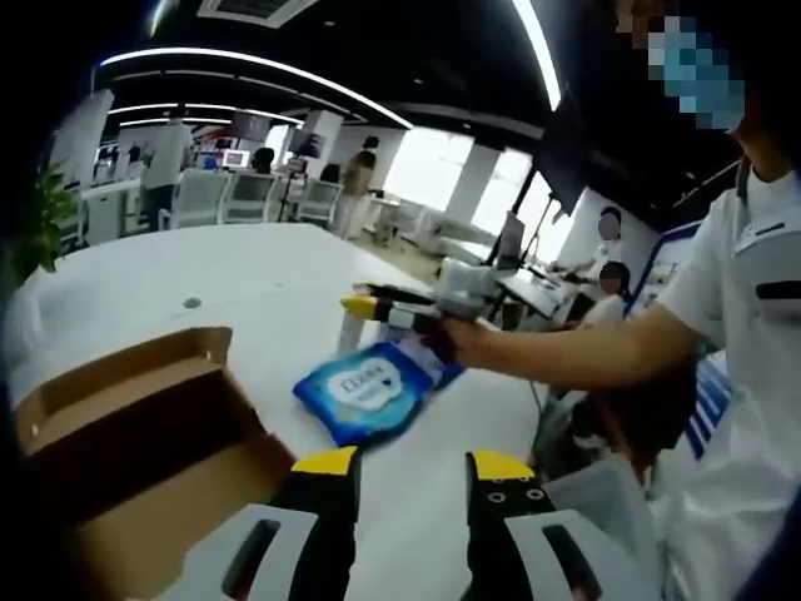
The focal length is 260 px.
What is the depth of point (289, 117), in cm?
449.6
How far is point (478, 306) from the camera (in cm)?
33.7
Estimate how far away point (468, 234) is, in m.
4.477
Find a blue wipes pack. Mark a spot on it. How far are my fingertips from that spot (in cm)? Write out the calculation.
Where the fingertips would meet: at (407, 428), depth ~ 12.4 cm
Blue wipes pack: at (368, 393), depth ~ 32.5 cm
Forward = object depth - fingertip depth = 32.5 - 12.4 = 20.1 cm
Right of the fingertips ~ -5.3 cm
Down from the fingertips ~ 3.5 cm
Total distance = sqrt(forward**2 + right**2 + down**2) = sqrt(20.1**2 + (-5.3)**2 + 3.5**2) = 21.1 cm
